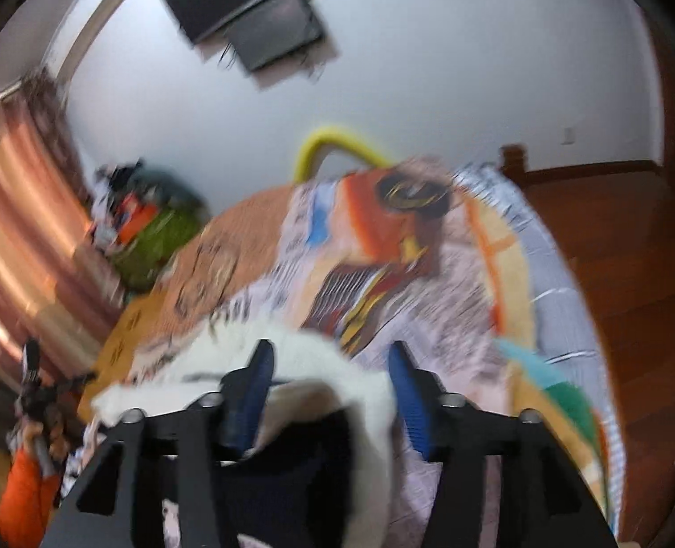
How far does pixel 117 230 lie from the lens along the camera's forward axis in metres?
1.40

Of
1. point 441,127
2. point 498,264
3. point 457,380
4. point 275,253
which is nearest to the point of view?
point 457,380

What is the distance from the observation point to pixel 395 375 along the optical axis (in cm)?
10.3

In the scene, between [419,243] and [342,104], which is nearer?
[419,243]

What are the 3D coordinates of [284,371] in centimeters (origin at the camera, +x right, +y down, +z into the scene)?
(-5.1, 9.3, 24.9)

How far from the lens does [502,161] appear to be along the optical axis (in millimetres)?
571

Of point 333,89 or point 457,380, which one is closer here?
point 457,380

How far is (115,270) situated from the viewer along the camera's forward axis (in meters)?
1.48

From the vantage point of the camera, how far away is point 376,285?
28.2 centimetres

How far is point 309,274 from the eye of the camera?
0.36m

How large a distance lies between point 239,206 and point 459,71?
1.07 metres

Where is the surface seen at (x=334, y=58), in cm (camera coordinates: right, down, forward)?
(-0.3, -94.0, 93.5)

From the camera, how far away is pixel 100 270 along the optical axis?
1374mm

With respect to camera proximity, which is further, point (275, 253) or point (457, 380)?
point (275, 253)

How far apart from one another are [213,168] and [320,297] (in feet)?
4.73

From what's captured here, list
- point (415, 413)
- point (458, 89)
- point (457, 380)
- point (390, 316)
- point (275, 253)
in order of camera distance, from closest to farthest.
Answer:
point (415, 413), point (457, 380), point (390, 316), point (275, 253), point (458, 89)

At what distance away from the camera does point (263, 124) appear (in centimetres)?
119.7

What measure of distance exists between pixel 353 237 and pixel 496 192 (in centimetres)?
29.6

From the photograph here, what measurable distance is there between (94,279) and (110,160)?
879 mm

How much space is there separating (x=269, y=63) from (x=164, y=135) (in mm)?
805

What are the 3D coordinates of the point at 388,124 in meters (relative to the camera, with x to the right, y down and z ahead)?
(0.241, -0.687, 1.125)

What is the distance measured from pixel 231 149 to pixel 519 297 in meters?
1.48

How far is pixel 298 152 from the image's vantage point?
1.29m
